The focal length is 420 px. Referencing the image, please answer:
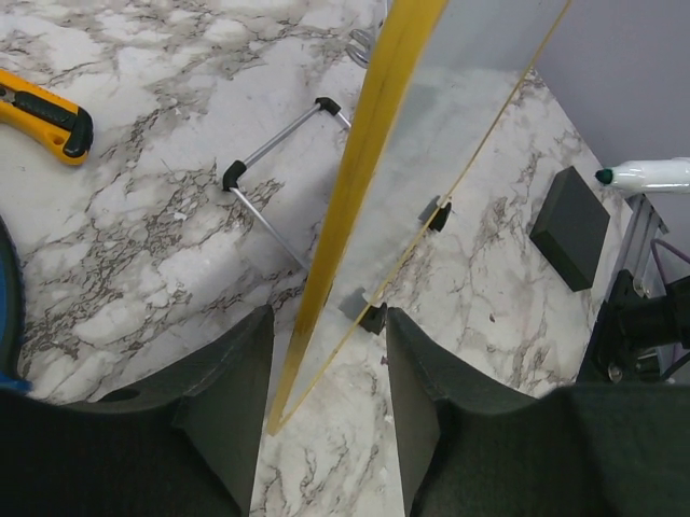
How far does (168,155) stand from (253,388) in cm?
24.6

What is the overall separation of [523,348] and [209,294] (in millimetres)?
338

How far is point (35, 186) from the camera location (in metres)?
0.25

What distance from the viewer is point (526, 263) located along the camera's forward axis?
1.665 ft

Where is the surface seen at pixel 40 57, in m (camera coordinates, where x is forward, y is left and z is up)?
(0.277, 0.205, 0.137)

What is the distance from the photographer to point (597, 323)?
556mm

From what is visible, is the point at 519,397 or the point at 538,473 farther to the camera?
the point at 519,397

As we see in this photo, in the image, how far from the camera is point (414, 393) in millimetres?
88

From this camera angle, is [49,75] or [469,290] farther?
[469,290]

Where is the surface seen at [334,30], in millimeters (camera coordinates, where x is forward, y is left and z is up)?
(446, 15, 248)

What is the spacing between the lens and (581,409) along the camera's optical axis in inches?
1.35

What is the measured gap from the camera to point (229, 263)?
0.31 metres

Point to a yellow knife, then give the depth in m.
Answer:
(43, 113), 0.252 m

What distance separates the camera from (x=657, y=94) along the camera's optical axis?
649 millimetres

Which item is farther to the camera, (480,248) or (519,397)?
(480,248)

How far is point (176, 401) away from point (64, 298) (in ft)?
0.74

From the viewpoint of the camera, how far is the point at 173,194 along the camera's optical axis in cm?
29.8

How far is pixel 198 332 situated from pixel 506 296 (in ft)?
1.09
